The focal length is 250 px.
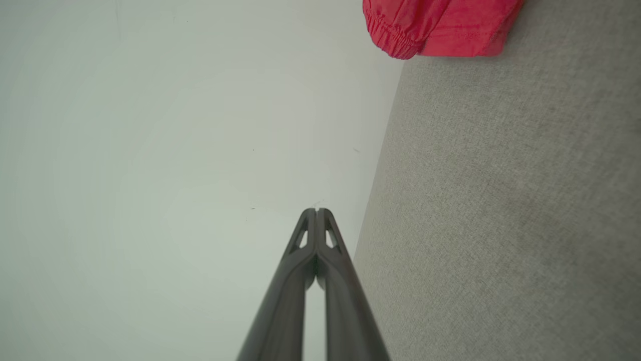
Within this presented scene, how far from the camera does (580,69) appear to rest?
123mm

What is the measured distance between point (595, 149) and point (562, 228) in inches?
1.69

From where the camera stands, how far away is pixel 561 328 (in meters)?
0.120

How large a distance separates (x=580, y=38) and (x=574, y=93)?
1.16 inches

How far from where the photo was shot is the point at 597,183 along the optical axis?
0.112m

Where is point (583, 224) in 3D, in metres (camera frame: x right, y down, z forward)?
(0.130, 0.022, 0.116)

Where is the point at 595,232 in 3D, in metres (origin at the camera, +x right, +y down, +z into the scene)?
(0.130, 0.025, 0.110)

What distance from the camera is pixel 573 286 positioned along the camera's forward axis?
117 mm

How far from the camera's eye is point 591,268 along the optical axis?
0.110 m

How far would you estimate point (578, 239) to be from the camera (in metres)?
0.117

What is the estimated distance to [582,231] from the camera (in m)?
0.116

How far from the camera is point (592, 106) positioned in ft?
0.380

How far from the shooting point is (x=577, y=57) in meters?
0.125

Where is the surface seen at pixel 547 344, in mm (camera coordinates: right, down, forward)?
(123, 88, 126)

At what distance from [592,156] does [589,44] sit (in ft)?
0.195
